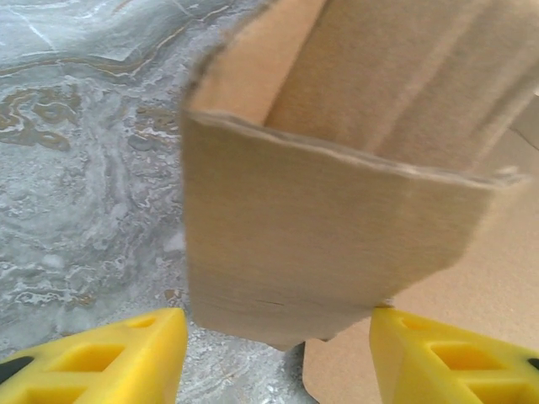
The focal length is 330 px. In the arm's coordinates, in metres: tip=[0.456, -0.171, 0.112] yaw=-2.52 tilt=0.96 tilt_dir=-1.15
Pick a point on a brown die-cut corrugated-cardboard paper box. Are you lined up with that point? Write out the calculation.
Brown die-cut corrugated-cardboard paper box: at (326, 167)
Where the gripper would land, going straight down: (230, 348)
Offset right in the image ≈ -0.007 m, after correcting for the viewing angle (in raw pixels, the point is right of the landing spot)
Offset up in the image ≈ 0.017 m
Image right, in the arm's axes = (cos(yaw), sin(yaw)) = (cos(-2.52), sin(-2.52)) = (-0.813, -0.582)
Image up, in the arm's axes = (-sin(yaw), cos(yaw)) = (0.582, -0.813)
Move = offset right × image right + offset up × image up = -0.007 × (-0.813, -0.582) + 0.017 × (0.582, -0.813) = (0.016, -0.010) m
New position = tip + move = (0.456, -0.171) + (0.016, -0.010) = (0.472, -0.181) m
Length of the move = √(0.016² + (-0.010)²) = 0.019 m
Lined up (within 0.02 m)? 0.019 < 0.02, so yes
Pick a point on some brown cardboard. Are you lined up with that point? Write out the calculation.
Brown cardboard: at (338, 366)
Where the gripper would land, going straight down: (230, 348)
Offset right in the image ≈ 0.062 m
Offset up in the image ≈ -0.008 m
Image right, in the arm's axes = (cos(yaw), sin(yaw)) = (cos(-2.52), sin(-2.52)) = (-0.813, -0.582)
Image up, in the arm's axes = (-sin(yaw), cos(yaw)) = (0.582, -0.813)
Move = offset right × image right + offset up × image up = 0.062 × (-0.813, -0.582) + (-0.008) × (0.582, -0.813) = (-0.055, -0.030) m
New position = tip + move = (0.456, -0.171) + (-0.055, -0.030) = (0.401, -0.201) m
Length of the move = √((-0.055)² + (-0.030)²) = 0.063 m
Lined up (within 0.02 m)? 0.063 ≥ 0.02, so no
